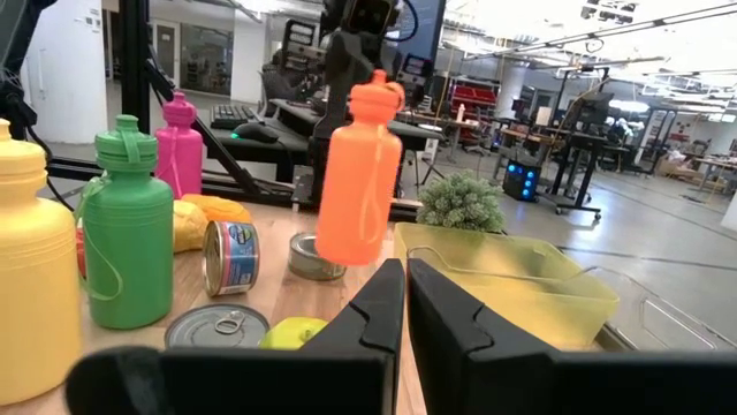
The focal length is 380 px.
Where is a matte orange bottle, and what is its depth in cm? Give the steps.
Location: (364, 151)
Edges: (346, 264), (378, 70)
Apparent size = √((378 − 346)² + (264 − 70)²) = 197 px
True size ≈ 19.6 cm
Depth = focal length × true size ÷ apparent size = 380 × 19.6 ÷ 197 = 37.8 cm
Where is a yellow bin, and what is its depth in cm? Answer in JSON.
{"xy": [518, 286], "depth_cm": 42.0}
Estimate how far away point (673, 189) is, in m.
5.587
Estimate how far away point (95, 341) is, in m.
0.333
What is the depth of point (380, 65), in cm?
41.0
